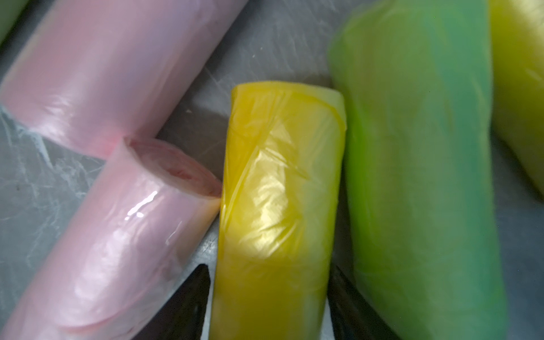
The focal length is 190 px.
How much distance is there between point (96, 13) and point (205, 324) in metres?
0.140

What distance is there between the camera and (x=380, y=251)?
0.074 metres

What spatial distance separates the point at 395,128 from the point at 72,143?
116 millimetres

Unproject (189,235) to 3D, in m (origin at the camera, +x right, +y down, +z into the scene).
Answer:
(-0.031, 0.026, 0.076)

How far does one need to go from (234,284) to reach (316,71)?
0.345 ft

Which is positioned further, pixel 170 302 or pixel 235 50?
pixel 235 50

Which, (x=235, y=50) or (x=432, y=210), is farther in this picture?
(x=235, y=50)

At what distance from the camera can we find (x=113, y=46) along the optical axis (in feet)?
0.218

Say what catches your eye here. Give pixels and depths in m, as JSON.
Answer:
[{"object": "grey table", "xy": [265, 44], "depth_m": 0.107}, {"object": "green roll", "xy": [421, 176], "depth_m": 0.067}, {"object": "pink roll", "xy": [132, 235], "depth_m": 0.065}, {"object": "yellow roll", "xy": [276, 191], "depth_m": 0.066}]

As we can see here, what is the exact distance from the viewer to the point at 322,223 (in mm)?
70

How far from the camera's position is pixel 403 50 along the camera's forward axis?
2.57 inches

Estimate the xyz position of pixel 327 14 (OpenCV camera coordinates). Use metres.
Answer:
(0.034, -0.079, 0.106)

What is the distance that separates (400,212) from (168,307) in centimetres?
8.9

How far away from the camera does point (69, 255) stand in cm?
6.6

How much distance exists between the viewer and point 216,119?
0.109 m

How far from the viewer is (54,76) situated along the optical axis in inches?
2.51

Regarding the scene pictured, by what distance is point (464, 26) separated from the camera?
0.208ft
